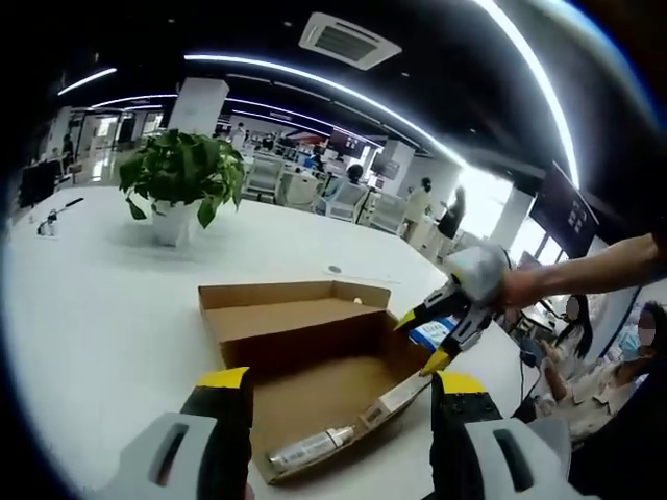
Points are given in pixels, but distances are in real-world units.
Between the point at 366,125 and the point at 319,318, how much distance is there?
639.6 cm

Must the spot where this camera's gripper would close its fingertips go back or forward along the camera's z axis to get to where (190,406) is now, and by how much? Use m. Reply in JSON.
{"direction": "back", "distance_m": 0.065}

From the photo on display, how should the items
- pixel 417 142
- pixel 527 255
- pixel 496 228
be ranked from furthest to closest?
pixel 417 142 > pixel 496 228 > pixel 527 255

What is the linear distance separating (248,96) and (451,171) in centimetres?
577.1

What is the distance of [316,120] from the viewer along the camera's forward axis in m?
5.16

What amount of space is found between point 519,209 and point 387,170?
3.01 m

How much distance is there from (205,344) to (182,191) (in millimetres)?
320

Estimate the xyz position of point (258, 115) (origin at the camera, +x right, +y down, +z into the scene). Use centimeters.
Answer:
(-242.5, -447.1, 476.7)

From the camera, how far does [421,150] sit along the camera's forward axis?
5257 millimetres

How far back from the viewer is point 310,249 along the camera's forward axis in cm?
72.0

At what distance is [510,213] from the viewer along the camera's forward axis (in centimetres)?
361.3

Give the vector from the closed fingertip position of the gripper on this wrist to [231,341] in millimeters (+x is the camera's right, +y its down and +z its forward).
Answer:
(-122, 27, 89)

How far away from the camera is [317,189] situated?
3.02 metres

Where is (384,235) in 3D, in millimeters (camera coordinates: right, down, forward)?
(237, -207, 1265)

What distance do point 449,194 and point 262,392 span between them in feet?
18.92

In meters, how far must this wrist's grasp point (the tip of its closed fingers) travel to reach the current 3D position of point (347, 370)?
0.25

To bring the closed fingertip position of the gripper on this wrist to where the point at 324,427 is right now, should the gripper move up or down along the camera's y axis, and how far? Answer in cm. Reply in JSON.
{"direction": "down", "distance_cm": 15.6}

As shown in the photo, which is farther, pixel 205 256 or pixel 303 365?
pixel 205 256

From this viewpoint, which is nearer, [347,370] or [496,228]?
[347,370]

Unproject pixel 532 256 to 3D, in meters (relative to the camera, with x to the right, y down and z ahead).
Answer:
(1.028, -0.079, 0.870)

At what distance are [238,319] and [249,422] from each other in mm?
235

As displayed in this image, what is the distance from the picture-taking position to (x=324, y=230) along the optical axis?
941 millimetres

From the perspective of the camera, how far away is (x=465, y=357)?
0.49 m

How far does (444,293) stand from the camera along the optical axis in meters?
0.32

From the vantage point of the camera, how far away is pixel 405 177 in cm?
584.4

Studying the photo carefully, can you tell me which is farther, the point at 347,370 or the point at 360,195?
the point at 360,195

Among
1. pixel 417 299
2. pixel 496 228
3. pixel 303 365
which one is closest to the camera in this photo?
pixel 303 365
